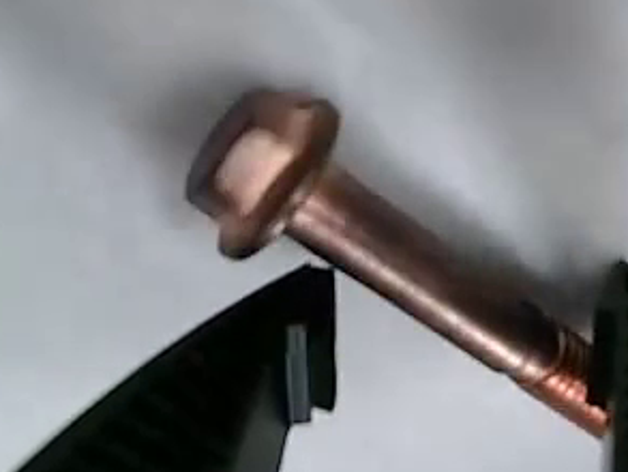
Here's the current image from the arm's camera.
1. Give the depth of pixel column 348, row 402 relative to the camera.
14.7 centimeters
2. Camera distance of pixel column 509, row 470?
14.7 centimeters
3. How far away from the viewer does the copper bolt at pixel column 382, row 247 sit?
11.8 centimeters
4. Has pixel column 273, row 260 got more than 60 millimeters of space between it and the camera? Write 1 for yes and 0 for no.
1
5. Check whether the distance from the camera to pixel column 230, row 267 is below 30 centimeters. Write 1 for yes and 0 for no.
1
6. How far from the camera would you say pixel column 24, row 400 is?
16.5 centimeters
